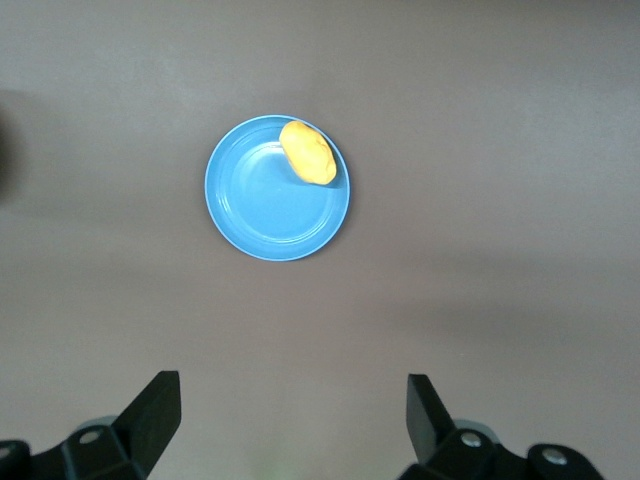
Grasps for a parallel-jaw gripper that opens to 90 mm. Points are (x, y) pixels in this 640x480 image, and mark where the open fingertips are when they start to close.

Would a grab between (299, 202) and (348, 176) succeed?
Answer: No

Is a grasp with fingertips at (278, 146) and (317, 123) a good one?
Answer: Yes

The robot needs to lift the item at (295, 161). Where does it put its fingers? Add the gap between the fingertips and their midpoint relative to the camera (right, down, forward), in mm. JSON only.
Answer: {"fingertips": [[285, 167], [334, 139]], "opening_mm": 76, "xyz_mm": [-18, -118, 522]}

